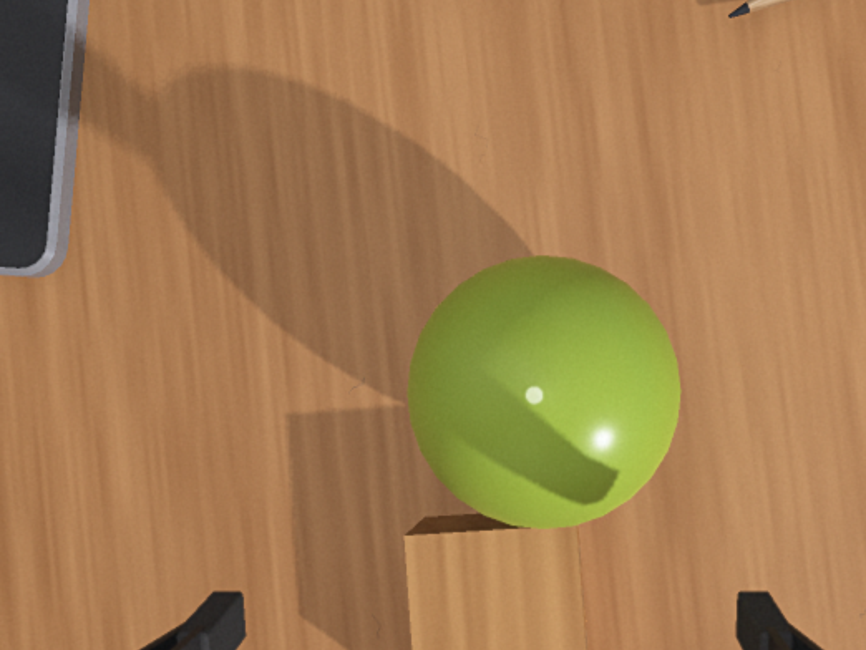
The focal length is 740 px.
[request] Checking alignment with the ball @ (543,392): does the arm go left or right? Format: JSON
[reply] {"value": "right"}
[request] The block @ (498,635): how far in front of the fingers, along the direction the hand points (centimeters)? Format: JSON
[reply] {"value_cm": 4}
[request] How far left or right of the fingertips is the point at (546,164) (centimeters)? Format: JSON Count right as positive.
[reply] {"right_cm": 1}
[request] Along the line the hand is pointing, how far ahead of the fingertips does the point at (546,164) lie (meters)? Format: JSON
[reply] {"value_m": 0.09}
